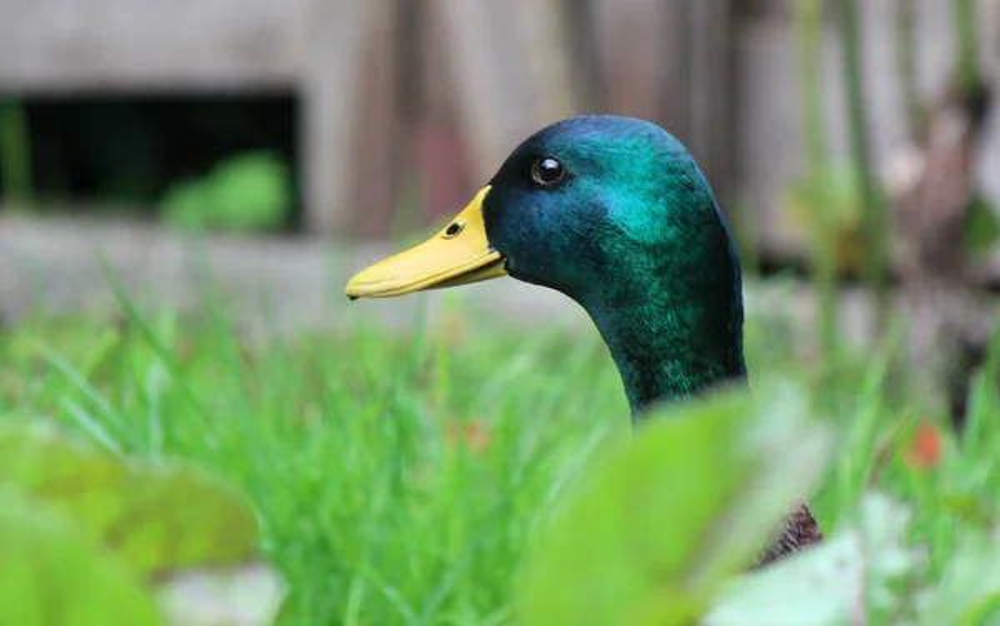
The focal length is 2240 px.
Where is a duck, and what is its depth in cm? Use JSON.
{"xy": [609, 262], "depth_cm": 81.0}
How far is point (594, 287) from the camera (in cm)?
81.9
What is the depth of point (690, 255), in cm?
78.8
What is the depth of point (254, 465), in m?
0.98
